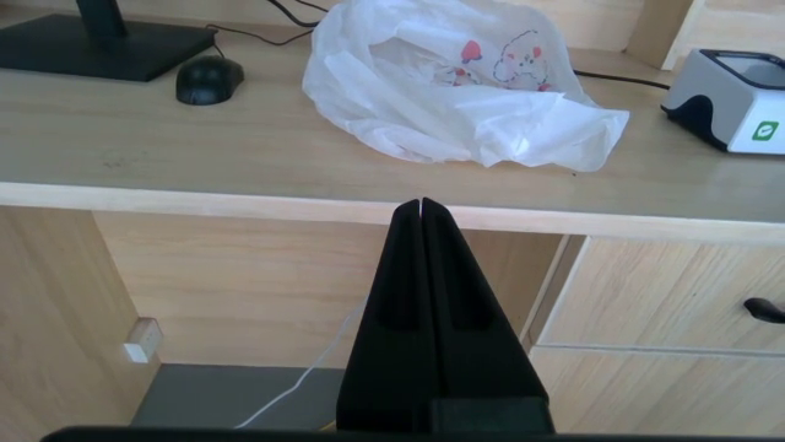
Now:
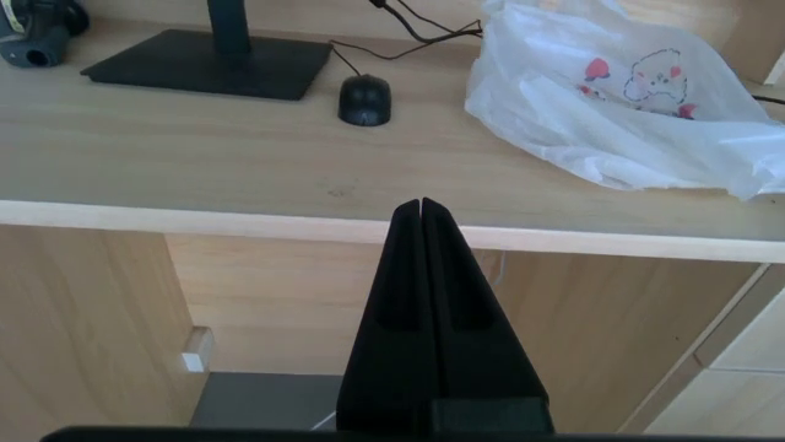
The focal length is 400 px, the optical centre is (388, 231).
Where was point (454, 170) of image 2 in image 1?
[258, 144]
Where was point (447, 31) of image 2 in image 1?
hidden
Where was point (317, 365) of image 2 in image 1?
[267, 358]
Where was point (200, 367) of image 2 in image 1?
[144, 358]
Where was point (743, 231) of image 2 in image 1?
[520, 201]
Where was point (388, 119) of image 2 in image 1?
[226, 99]
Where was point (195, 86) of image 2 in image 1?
[46, 68]
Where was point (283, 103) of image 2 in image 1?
[132, 85]
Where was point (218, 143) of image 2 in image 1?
[33, 119]
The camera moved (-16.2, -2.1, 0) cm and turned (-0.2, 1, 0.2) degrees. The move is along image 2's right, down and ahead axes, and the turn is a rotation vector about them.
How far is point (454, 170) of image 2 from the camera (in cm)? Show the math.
Match in image 1: (258, 144)
Lens distortion: small
With the camera's turn undone = (258, 144) rotated by (0.2, -1, -0.2) degrees = (250, 142)
Shift in x = 250 − 454 = -204 px
Pixels from centre = 250 − 388 = -138 px
Depth = (focal length × move right − pixels from centre × move ahead) / shift = (400 × (-16.2) − (-138) × 0) / (-204) = (-6480 − 0) / (-204) = -6480 / (-204) = 31.8 cm
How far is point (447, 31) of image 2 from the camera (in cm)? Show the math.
Match in image 1: hidden, so can't triangulate
Depth by eye ≈ 58.2 cm
